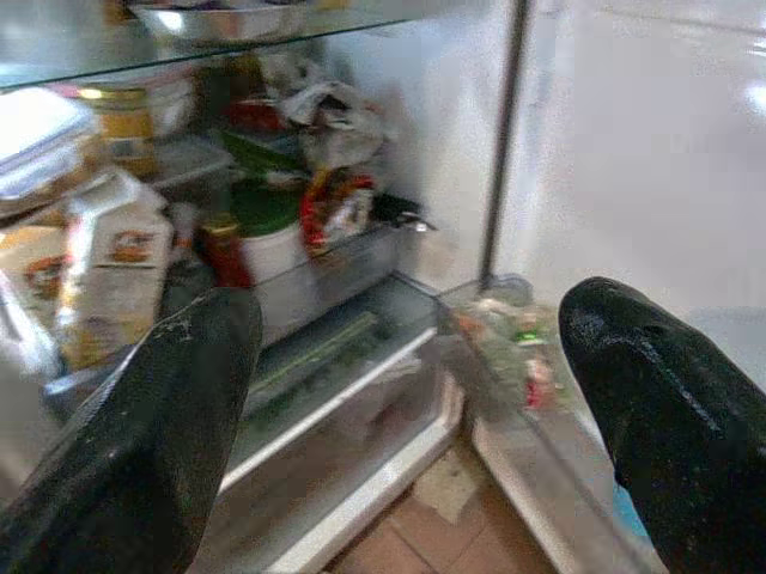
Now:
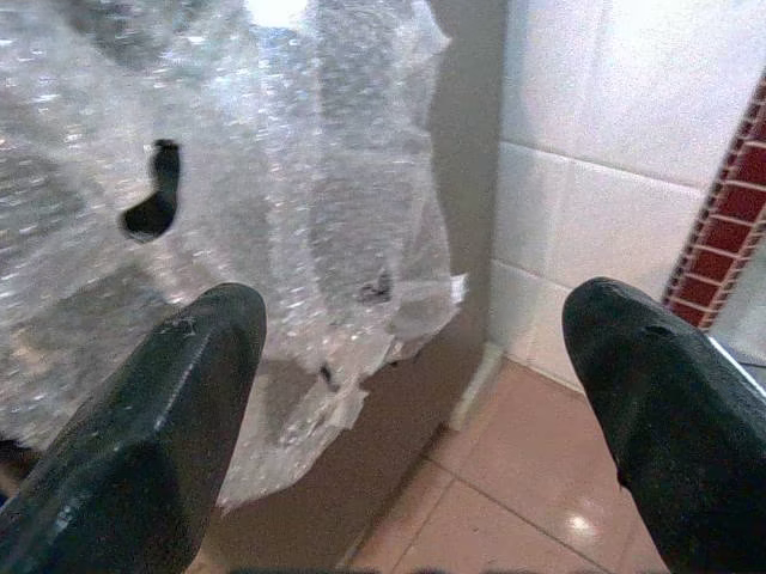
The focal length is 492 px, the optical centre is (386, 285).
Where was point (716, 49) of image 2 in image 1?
out of view
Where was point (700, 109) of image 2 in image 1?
out of view
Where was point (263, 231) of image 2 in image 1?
hidden
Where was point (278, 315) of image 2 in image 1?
hidden
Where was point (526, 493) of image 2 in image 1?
out of view
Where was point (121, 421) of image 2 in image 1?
on the gripper
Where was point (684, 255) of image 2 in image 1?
hidden
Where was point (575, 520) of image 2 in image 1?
out of view
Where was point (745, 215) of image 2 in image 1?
out of view
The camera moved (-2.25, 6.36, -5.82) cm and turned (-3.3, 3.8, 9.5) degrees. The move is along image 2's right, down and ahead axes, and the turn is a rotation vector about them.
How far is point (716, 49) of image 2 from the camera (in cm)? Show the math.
Match in image 1: out of view, so can't triangulate
Depth ≈ 52.6 cm
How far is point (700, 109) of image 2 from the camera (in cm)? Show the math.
Match in image 1: out of view, so can't triangulate
Depth ≈ 56.6 cm
